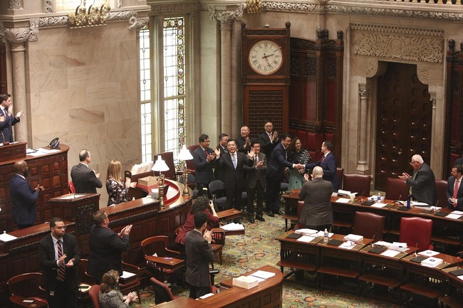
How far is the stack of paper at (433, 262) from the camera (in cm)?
1218.0
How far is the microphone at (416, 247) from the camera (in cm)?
1281.2
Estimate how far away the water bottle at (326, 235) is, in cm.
1318.8
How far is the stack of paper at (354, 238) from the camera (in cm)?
1318.0
